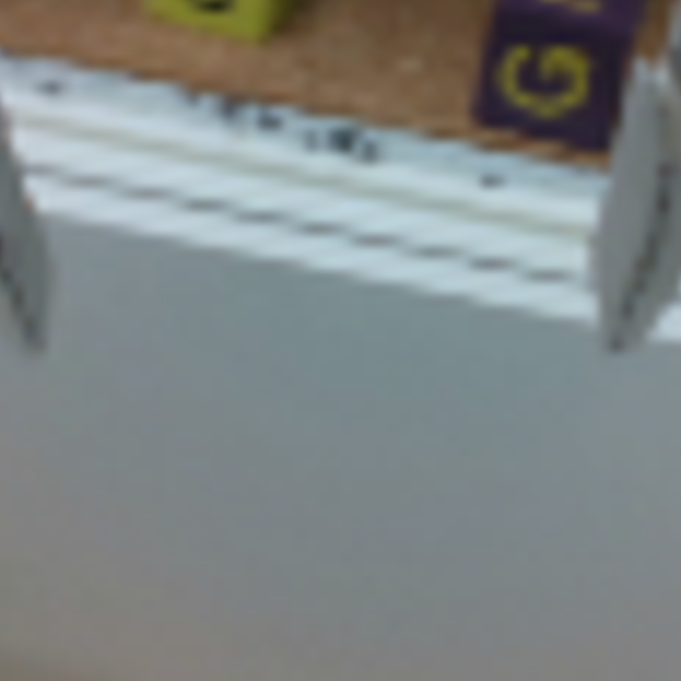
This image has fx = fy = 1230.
From the camera, how far is the purple block at 557,52?
=> 29.1cm
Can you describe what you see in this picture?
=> A blurry view past two grey gripper fingers shows a brown surface with a purple block and a yellow-green block on it, a white ledge with dark specks along its edge, and a plain grey area below.
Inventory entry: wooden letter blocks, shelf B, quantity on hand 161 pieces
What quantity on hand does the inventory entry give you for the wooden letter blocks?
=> 161 pieces
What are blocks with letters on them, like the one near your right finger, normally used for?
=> They are normally used as toys for playing and learning letters.
Which has the larger distance to the camera, the white rail at 358,193 or the spot at 440,5?
=> The spot at 440,5
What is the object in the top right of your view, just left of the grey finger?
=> A purple block with a yellow letter
